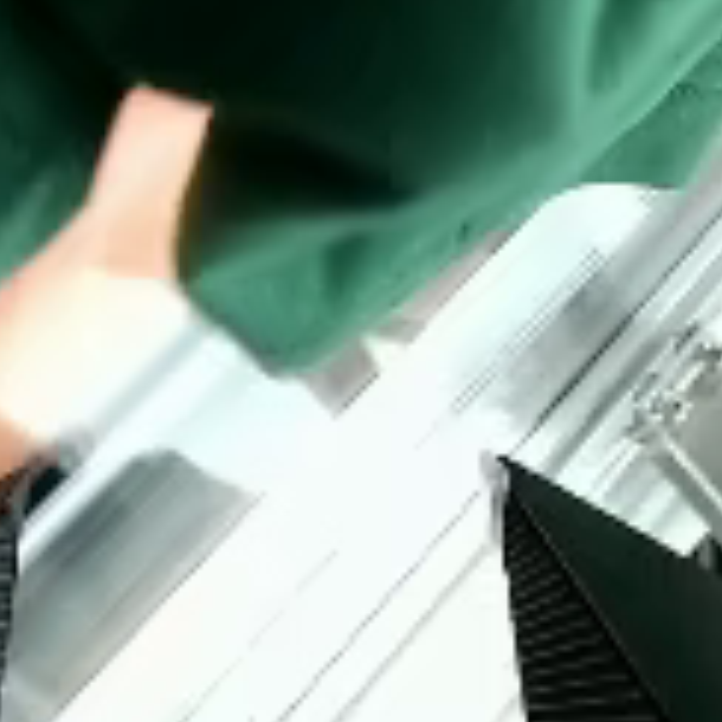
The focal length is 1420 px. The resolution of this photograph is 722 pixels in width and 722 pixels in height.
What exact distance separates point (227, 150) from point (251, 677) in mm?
163

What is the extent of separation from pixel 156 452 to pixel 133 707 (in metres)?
0.051

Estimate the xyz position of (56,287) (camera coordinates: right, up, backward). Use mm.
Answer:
(-49, 12, -225)

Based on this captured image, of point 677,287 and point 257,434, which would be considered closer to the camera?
point 257,434

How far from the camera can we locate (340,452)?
0.964 feet

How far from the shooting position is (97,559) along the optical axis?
0.266 meters

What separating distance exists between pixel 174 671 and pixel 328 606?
5.7 centimetres

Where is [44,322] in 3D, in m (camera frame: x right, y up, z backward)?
(-0.051, 0.006, -0.227)

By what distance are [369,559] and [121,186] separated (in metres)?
0.140

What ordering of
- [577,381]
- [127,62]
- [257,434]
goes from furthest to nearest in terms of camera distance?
[577,381] > [257,434] > [127,62]

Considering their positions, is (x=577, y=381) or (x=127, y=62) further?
(x=577, y=381)

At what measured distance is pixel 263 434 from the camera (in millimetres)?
280

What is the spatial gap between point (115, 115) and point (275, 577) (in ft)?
0.414

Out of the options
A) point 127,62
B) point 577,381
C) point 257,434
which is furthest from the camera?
point 577,381

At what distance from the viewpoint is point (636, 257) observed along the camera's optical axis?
15.43 inches

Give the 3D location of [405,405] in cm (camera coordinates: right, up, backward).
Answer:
(0.9, -0.9, -30.7)

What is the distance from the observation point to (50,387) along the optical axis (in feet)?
0.783

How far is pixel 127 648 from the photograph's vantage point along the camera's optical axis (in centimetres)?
26.4

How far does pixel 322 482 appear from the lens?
294 millimetres

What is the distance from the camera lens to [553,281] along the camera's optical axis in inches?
13.25

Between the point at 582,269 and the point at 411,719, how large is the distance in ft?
0.410

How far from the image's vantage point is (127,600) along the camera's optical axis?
0.877 feet
